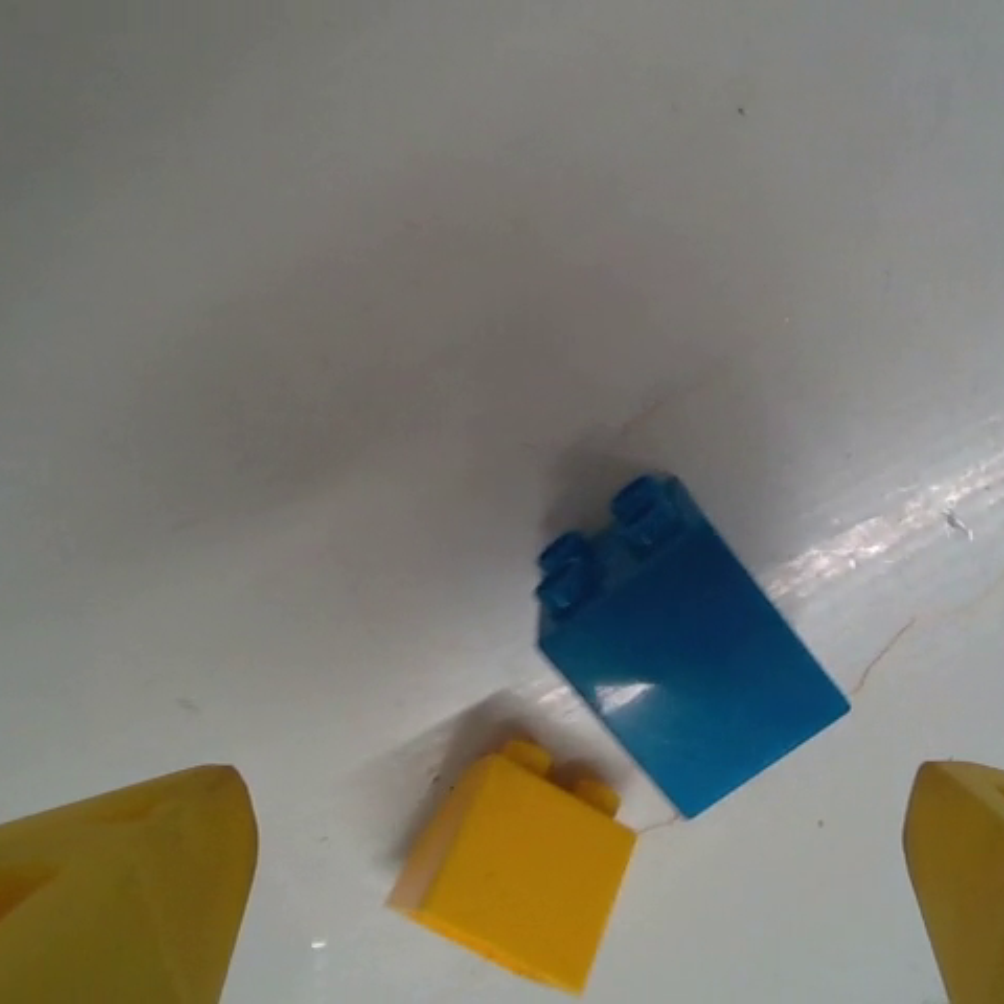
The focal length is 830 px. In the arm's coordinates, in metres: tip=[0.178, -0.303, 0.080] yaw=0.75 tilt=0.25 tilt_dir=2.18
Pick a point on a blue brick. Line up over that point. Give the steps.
Blue brick: at (689, 670)
Where the gripper would land: (569, 694)
Error right in the image ≈ 0.018 m
Error up in the image ≈ 0.004 m
Image right, in the arm's axes = (cos(yaw), sin(yaw)) = (cos(0.75), sin(0.75)) = (0.732, 0.682)
Image up, in the arm's axes = (-sin(yaw), cos(yaw)) = (-0.682, 0.732)
Move = error right · image right + error up · image up = 0.018 · (0.732, 0.682) + 0.004 · (-0.682, 0.732) = (0.010, 0.015) m
New position = tip + move = (0.178, -0.303) + (0.010, 0.015) = (0.188, -0.288) m
Distance to move = √(0.010² + 0.015²) = 0.018 m
Lined up already (within 0.02 m)? 0.018 < 0.02, so yes
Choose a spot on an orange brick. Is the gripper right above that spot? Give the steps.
Orange brick: at (517, 869)
Where the gripper would land: (569, 694)
Error right in the image ≈ -0.009 m
Error up in the image ≈ -0.036 m
Image right, in the arm's axes = (cos(yaw), sin(yaw)) = (cos(0.75), sin(0.75)) = (0.732, 0.682)
Image up, in the arm's axes = (-sin(yaw), cos(yaw)) = (-0.682, 0.732)
Move = error right · image right + error up · image up = -0.009 · (0.732, 0.682) + (-0.036) · (-0.682, 0.732) = (0.018, -0.032) m
New position = tip + move = (0.178, -0.303) + (0.018, -0.032) = (0.196, -0.335) m
Distance to move = √(0.018² + (-0.032)²) = 0.037 m
Lined up (within 0.02 m)? 0.037 ≥ 0.02, so no
